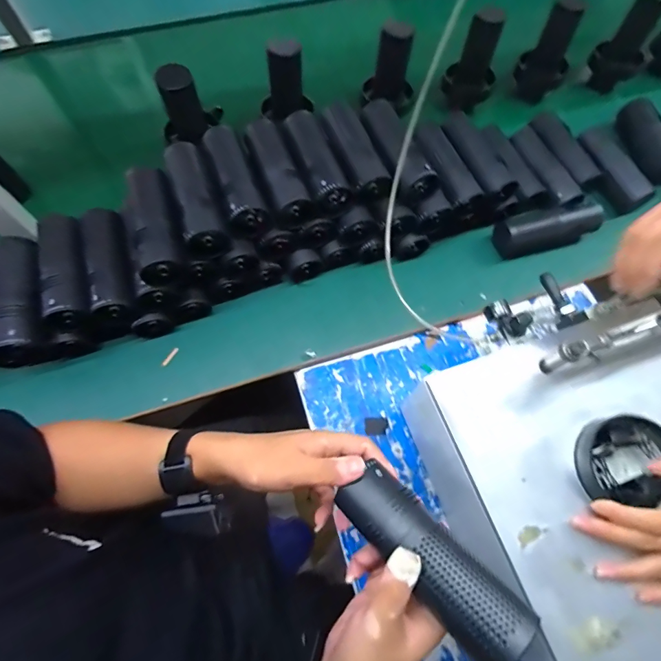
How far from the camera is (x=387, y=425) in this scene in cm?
56.2

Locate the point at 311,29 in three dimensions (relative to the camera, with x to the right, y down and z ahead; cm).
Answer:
(-4.3, -70.0, 91.0)

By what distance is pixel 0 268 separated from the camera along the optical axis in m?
0.51

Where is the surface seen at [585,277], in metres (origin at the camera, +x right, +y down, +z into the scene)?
(0.428, -0.089, 0.656)

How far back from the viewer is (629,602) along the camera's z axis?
348mm

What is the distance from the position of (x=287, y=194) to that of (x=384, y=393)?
1.017ft

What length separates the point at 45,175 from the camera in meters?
0.84

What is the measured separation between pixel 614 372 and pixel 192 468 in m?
0.45

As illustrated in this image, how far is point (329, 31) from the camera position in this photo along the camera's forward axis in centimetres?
91.0

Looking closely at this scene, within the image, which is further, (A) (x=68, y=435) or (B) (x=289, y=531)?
(B) (x=289, y=531)

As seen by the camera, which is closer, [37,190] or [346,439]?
[346,439]

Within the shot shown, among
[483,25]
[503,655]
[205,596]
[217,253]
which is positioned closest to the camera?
[503,655]

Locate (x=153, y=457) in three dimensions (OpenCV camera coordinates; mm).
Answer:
(-175, 126, 387)

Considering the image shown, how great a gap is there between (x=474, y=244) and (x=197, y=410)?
52.0 centimetres

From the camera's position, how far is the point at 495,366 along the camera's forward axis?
17.27 inches

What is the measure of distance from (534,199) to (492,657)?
66.8 centimetres

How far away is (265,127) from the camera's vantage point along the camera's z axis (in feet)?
1.85

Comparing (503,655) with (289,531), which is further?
(289,531)

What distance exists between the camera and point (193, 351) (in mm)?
577

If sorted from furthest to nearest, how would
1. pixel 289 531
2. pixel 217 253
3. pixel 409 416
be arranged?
pixel 289 531 > pixel 409 416 > pixel 217 253

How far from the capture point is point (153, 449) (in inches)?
15.26

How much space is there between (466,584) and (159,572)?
27.5 cm

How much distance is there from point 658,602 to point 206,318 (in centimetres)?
60.3
